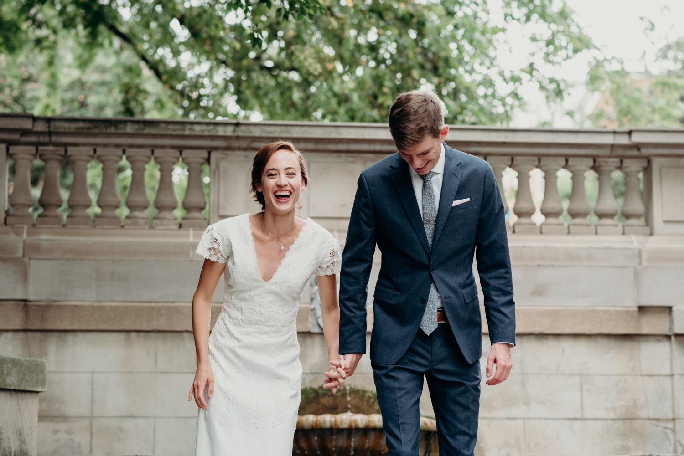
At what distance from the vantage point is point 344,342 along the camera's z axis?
2.97 metres

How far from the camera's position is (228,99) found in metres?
10.2

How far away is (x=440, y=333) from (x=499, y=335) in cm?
26

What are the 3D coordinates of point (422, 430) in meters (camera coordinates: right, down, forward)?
(0.59, 1.49, 4.64)

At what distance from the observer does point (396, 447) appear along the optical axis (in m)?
2.82

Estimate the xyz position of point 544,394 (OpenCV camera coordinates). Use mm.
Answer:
(1741, 1433, 5445)

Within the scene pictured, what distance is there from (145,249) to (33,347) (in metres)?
1.21

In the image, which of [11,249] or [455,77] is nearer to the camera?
[11,249]

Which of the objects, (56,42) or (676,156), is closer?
(676,156)

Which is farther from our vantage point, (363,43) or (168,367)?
(363,43)

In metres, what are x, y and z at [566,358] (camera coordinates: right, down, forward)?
(1.93, 1.13, 5.46)

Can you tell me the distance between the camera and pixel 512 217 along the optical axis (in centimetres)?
682

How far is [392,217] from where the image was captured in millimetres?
2910

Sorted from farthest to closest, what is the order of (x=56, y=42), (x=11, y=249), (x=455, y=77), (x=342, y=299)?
(x=56, y=42) > (x=455, y=77) > (x=11, y=249) > (x=342, y=299)

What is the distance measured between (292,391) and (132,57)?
40.2ft

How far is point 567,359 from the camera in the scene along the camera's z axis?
215 inches

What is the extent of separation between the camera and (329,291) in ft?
10.5

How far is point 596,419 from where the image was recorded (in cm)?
545

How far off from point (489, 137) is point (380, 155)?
0.94 m

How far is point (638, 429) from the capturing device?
5.42 metres

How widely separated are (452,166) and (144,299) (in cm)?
331

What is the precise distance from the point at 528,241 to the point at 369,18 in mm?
4292

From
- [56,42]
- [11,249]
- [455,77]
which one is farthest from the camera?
[56,42]
